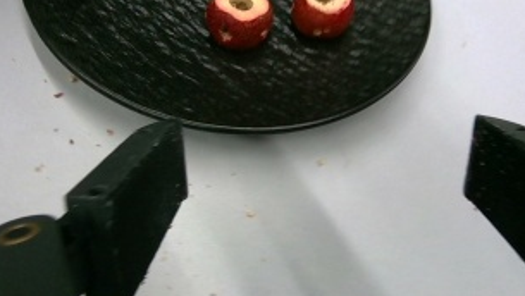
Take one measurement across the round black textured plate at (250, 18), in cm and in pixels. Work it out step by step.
Real size ≈ 18.7 cm
Edges: (31, 18), (429, 18)
Apparent size = 429 - 31 = 398 px
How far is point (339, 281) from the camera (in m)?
0.144
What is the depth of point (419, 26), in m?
0.194
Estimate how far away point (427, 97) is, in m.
0.201
